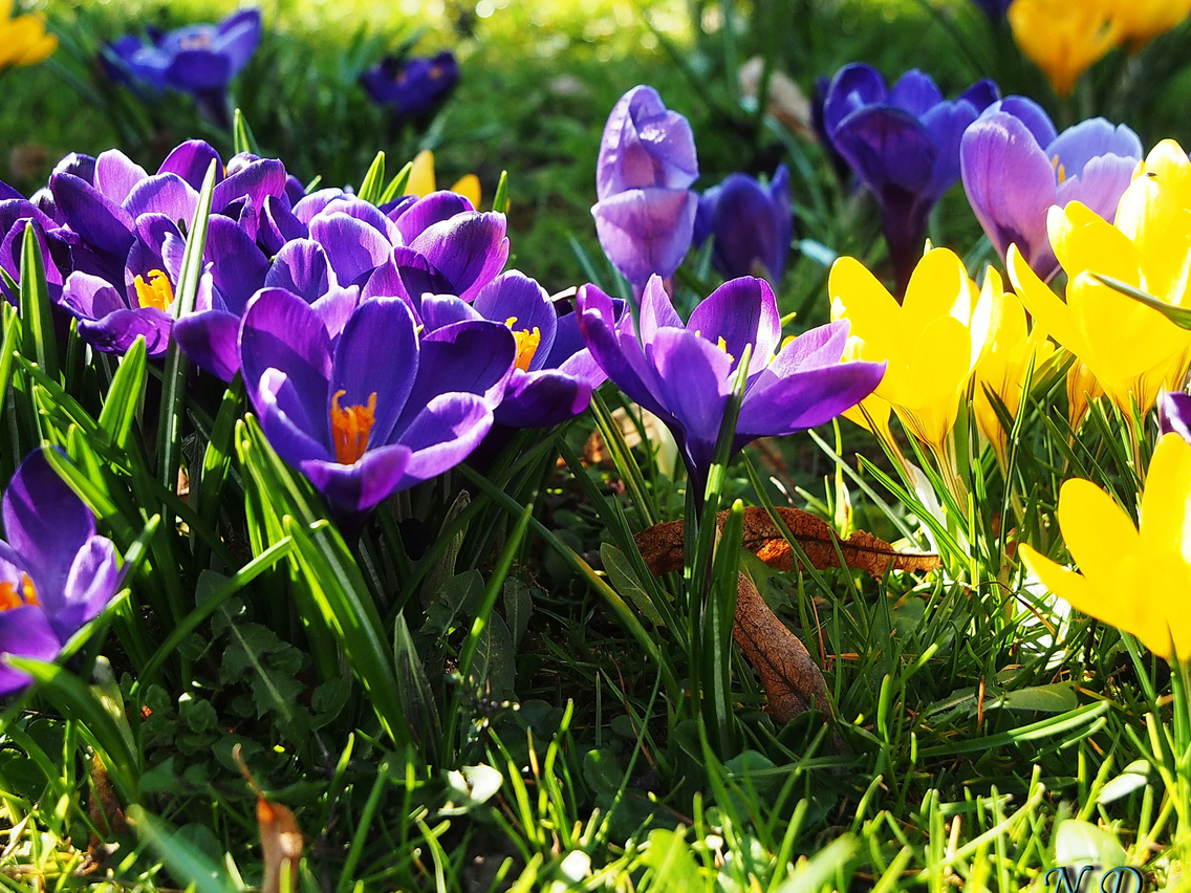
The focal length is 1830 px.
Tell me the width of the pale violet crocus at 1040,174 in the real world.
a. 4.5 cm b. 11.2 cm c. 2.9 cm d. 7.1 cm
a. 4.5 cm
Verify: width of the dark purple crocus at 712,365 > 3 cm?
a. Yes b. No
a. Yes
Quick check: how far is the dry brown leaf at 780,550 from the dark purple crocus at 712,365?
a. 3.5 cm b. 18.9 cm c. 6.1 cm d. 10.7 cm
d. 10.7 cm
